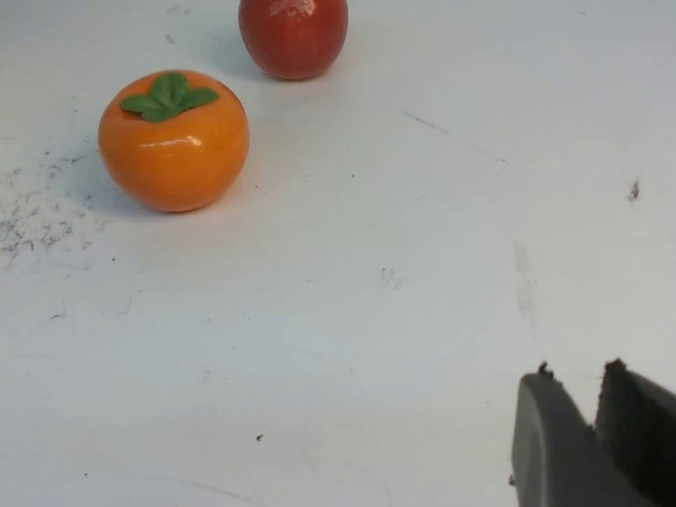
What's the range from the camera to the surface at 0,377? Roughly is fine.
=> 11 inches
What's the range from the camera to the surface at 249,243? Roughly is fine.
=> 14 inches
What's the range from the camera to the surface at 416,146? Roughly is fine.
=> 16 inches
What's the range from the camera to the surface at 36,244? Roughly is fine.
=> 14 inches
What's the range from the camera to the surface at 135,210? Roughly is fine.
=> 15 inches
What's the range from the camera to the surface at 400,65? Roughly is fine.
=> 20 inches
